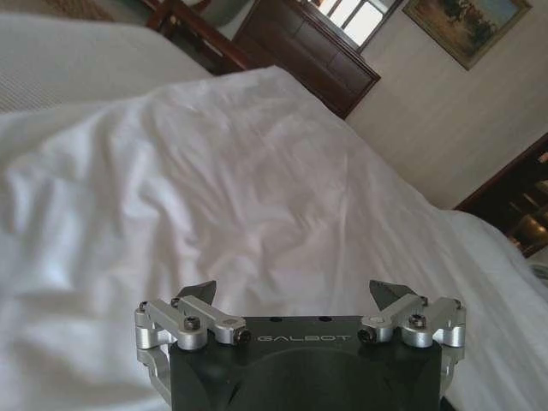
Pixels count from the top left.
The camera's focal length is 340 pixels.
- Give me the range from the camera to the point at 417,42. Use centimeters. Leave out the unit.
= 300.4
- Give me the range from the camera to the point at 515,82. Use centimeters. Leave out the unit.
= 301.5
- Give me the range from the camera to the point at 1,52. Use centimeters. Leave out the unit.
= 65.2
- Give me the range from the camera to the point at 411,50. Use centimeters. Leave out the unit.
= 303.8
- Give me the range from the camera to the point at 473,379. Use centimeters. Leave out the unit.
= 53.4
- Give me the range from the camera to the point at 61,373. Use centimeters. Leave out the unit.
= 20.0
